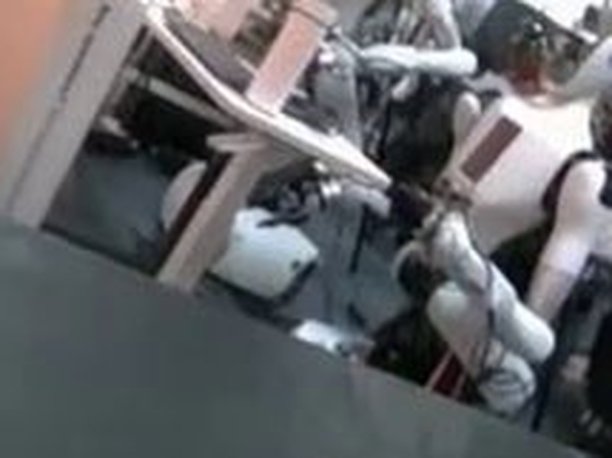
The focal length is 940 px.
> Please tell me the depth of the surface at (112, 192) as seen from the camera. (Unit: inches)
roughly 133.1 inches
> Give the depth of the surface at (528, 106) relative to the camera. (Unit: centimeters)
roughly 229.6 centimeters
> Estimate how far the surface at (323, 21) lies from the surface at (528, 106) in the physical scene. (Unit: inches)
roughly 35.4 inches
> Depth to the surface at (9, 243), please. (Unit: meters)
roughly 0.588 meters
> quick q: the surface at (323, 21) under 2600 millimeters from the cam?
yes
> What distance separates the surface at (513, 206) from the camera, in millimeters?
roughly 2198 millimeters
